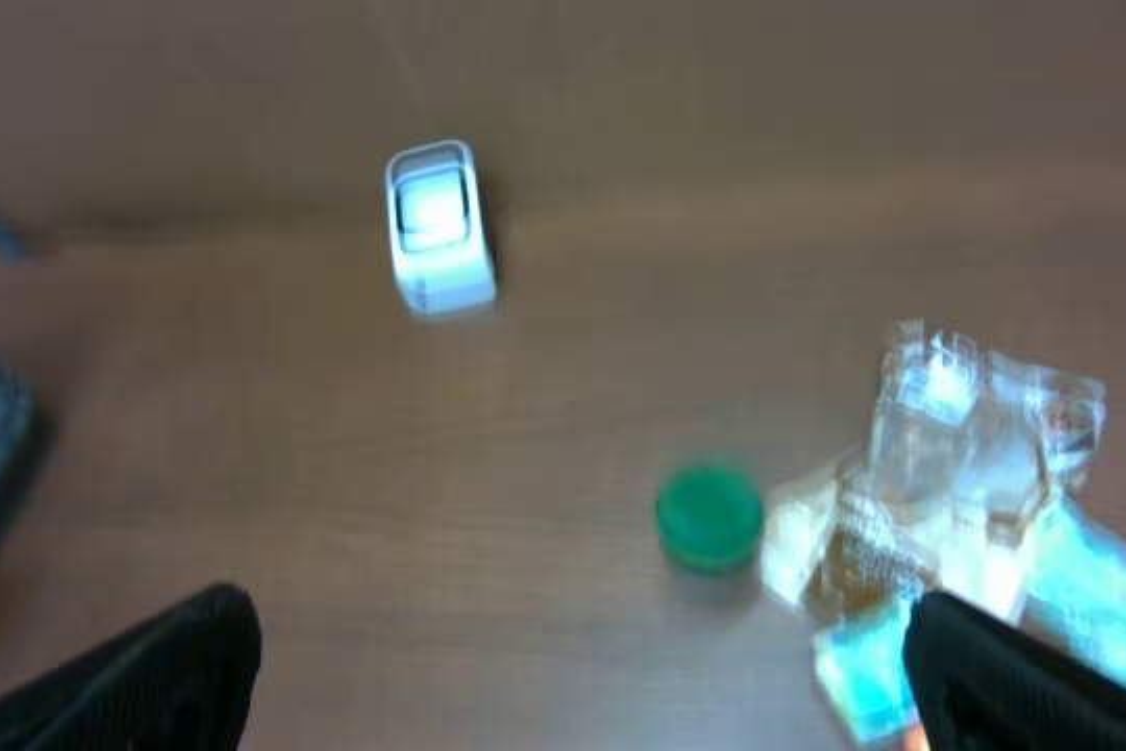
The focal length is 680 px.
How far from the camera would you say the green lid at x=710, y=501 is in cm?

about 40.9 cm

How far should the jaws open to grab the green lid at x=710, y=501 in cm?

about 6.1 cm

